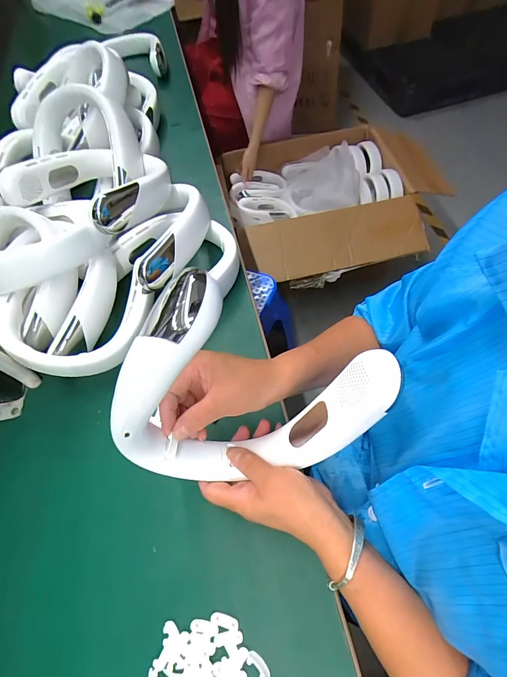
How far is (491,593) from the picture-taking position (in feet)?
0.687

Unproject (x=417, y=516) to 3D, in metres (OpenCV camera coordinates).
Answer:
(0.133, 0.144, 0.268)

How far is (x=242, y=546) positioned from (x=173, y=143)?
82.1cm

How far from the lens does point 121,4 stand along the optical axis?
1074mm

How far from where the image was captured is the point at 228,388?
1.033ft

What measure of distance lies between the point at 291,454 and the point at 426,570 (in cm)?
14.2

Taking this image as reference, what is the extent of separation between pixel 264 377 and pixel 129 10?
1329 mm

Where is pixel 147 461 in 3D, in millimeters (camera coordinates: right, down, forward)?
(-92, 108, 301)

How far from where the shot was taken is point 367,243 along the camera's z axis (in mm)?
1127

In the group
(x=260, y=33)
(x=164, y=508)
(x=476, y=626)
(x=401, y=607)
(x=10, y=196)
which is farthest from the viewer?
(x=260, y=33)

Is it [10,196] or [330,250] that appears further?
[330,250]

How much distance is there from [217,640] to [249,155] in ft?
5.076

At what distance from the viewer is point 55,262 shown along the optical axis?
0.461 metres

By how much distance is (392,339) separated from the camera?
394 mm

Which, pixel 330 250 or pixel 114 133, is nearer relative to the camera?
pixel 114 133

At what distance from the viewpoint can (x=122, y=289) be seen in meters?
0.573

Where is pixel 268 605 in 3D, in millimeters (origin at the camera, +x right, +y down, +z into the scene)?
(15, 269, 336)

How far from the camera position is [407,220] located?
1116mm

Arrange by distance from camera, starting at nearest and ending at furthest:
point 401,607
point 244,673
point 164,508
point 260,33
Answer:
1. point 401,607
2. point 244,673
3. point 164,508
4. point 260,33

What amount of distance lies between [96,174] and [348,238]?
777 millimetres

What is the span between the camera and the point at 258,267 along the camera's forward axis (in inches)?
44.41

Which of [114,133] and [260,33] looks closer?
[114,133]

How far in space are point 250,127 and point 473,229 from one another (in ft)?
4.416
